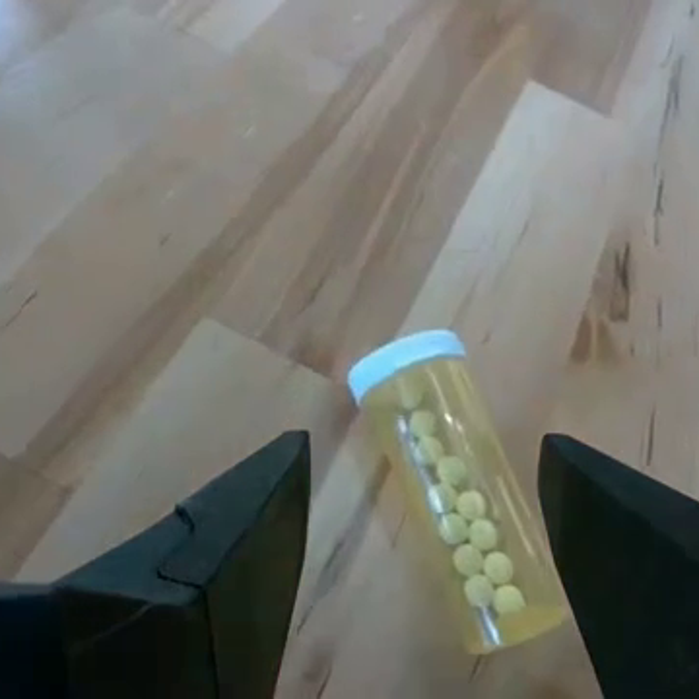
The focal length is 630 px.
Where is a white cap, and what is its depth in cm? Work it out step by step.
Location: (424, 346)
Edge pixels: (348, 383), (456, 336)
Size in the image = √((456 − 348)² + (383 − 336)²) = 118 px
Physical size ≈ 2.6 cm
Depth = focal length × physical size / size in the image = 630 × 2.6 / 118 = 13.9 cm
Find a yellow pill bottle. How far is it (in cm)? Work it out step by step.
Location: (424, 410)
Edge pixels: (396, 342), (525, 639)
Size in the image = √((525 − 396)² + (639 − 342)²) = 324 px
Physical size ≈ 6.6 cm
Depth = focal length × physical size / size in the image = 630 × 6.6 / 324 = 12.8 cm
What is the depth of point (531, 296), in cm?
17.8
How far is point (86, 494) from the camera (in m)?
0.130
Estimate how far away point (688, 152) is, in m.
0.225
